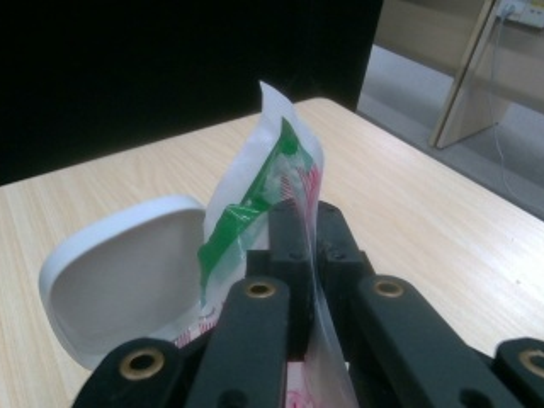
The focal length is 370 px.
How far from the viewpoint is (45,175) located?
425 mm

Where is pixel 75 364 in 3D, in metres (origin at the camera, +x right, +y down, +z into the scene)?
(-0.144, 0.118, 0.268)

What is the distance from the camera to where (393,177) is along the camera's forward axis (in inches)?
18.53

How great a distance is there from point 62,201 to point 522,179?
6.004ft

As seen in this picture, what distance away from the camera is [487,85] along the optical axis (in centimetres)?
151.0

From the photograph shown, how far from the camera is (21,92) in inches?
24.83

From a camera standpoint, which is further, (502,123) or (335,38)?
(502,123)

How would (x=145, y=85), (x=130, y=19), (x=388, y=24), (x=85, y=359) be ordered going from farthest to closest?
(x=388, y=24) > (x=145, y=85) > (x=130, y=19) > (x=85, y=359)

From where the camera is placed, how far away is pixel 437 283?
0.348 m

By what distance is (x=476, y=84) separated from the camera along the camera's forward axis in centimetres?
154.2

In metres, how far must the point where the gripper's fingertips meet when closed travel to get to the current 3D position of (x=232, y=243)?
0.031

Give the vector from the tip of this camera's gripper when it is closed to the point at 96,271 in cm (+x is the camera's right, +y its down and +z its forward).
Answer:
(-7.1, 1.8, 2.0)

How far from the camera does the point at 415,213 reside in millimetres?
421

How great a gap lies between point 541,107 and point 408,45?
23.82 inches

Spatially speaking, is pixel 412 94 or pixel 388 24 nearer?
pixel 388 24

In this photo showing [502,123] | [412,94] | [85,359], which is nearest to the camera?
[85,359]

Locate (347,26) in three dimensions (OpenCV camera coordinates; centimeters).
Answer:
(25.5, -59.9, 124.5)

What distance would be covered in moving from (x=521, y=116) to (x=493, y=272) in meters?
2.165

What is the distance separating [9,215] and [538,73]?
165.9 centimetres

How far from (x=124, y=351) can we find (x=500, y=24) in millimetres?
1735

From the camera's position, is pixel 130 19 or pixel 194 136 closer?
pixel 194 136

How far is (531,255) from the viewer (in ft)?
1.260

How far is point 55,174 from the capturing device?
0.430 metres

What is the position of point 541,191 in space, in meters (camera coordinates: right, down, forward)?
(1.147, -0.055, 1.580)

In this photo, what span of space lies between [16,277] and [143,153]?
208mm

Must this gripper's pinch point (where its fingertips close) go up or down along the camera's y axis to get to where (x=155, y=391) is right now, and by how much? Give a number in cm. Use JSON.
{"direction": "down", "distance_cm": 2.0}

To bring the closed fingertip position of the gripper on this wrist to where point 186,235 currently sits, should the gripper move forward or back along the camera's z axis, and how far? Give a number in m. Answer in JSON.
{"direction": "forward", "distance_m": 0.041}
